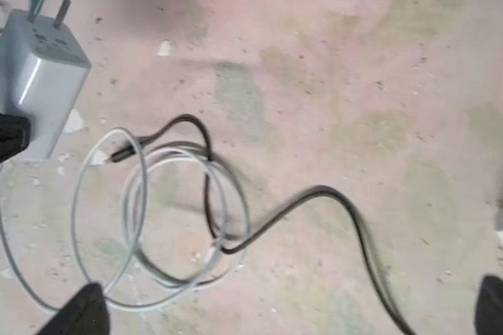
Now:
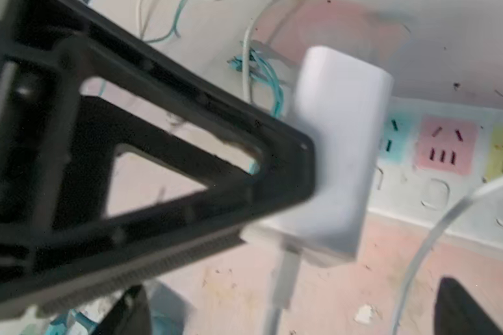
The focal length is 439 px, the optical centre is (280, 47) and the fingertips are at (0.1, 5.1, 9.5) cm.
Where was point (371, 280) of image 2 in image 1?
[166, 18]
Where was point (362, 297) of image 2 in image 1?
[162, 35]
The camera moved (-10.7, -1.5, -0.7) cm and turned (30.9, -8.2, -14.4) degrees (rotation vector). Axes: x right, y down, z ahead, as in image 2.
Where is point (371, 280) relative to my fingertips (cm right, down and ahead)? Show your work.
In image 1: (166, 18)
Lens distortion: small
Corrected for the turn = (166, 18) rotated by (-30.9, 8.2, 14.4) degrees = (204, 243)
Shift in x = 204 − 371 = -167 px
Pixels from centre = 204 − 280 = -76 px
Depth = (focal length × move right − pixels from centre × move ahead) ÷ shift = (439 × (-10.7) − (-76) × (-0.7)) ÷ (-167) = (-4697.3 − 53.2) ÷ (-167) = -4750.5 ÷ (-167) = 28.4 cm
Right of the camera ≈ 5.8 cm
Down from the camera ≈ 14.0 cm
Offset = (right, down, depth) − fingertips = (5.8, 14.0, 28.4) − (0.1, 5.1, 9.5) = (5.7, 8.9, 18.9) cm
Between the fingers? no
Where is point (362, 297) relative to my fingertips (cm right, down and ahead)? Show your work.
In image 1: (162, 35)
Lens distortion: small
Corrected for the turn = (162, 35) rotated by (-30.9, 8.2, 14.4) degrees = (193, 261)
Shift in x = 193 − 362 = -169 px
Pixels from centre = 193 − 280 = -87 px
Depth = (focal length × move right − pixels from centre × move ahead) ÷ shift = (439 × (-10.7) − (-87) × (-0.7)) ÷ (-169) = (-4697.3 − 60.9) ÷ (-169) = -4758.2 ÷ (-169) = 28.2 cm
Right of the camera ≈ 5.2 cm
Down from the camera ≈ 15.0 cm
Offset = (right, down, depth) − fingertips = (5.2, 15.0, 28.2) − (0.1, 5.1, 9.5) = (5.1, 9.9, 18.7) cm
Between the fingers? no
